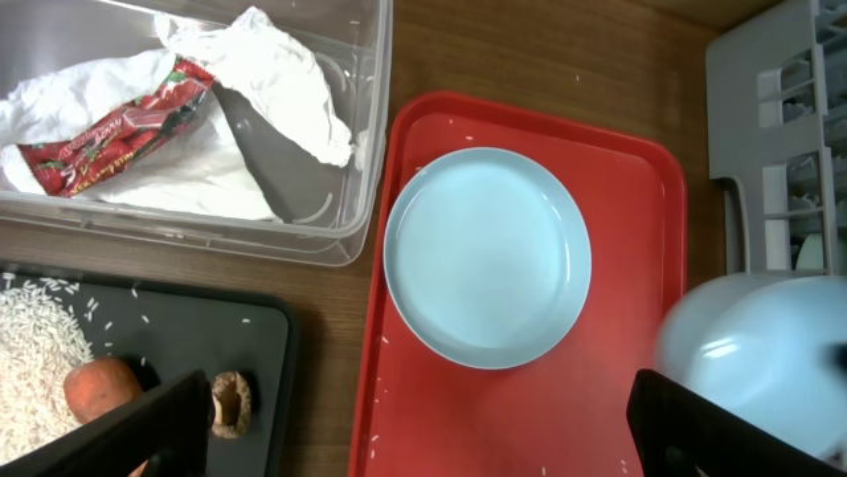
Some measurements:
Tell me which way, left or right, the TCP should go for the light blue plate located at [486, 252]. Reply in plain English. From the hand's current position, the light blue plate located at [486, 252] is to the right.
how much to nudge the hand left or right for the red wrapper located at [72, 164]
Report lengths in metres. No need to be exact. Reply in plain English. The sideways correction needed to align the end effector with the red wrapper located at [72, 164] is 0.23 m left.
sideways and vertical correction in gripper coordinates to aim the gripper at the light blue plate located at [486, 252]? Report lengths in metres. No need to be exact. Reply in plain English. To line the gripper up with the light blue plate located at [486, 252] in its own frame, it should move 0.05 m right and 0.10 m down.
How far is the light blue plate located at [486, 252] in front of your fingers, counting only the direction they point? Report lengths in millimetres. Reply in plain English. The forward distance from the fingertips along the gripper's axis to the light blue plate located at [486, 252] is 261 mm.
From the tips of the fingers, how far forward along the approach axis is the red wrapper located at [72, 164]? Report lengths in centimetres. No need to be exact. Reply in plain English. For the fingertips to be even with the red wrapper located at [72, 164], the arm must advance 20 cm.
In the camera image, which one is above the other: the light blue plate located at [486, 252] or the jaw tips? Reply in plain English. In the camera image, the light blue plate located at [486, 252] is above the jaw tips.
